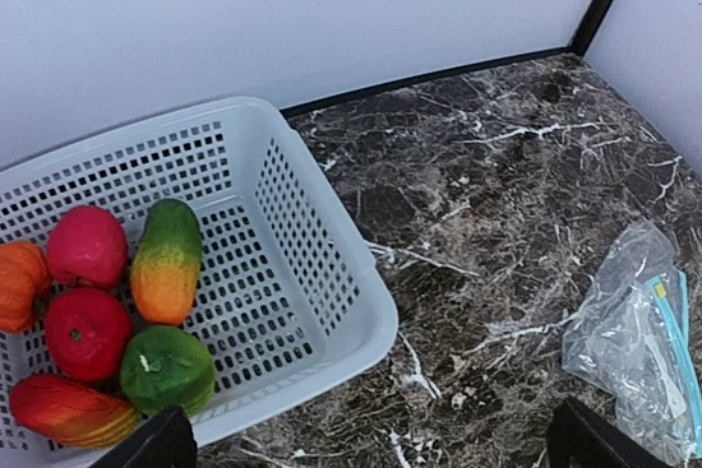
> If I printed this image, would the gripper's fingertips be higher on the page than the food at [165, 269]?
No.
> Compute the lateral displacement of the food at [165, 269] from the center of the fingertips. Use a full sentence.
Lining my fingers up with the food at [165, 269] takes a sideways move of 161 mm left.
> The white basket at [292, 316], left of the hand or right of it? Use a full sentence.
To center on the white basket, the arm must translate left.
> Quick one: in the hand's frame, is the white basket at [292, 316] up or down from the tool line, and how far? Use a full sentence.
The gripper's vertical error to the white basket at [292, 316], expressed in its own frame, is 160 mm down.
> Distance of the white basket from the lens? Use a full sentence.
As far as I can tell, the white basket is 376 mm from the camera.
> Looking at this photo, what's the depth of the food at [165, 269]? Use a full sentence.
In camera coordinates, the food at [165, 269] has a depth of 321 mm.
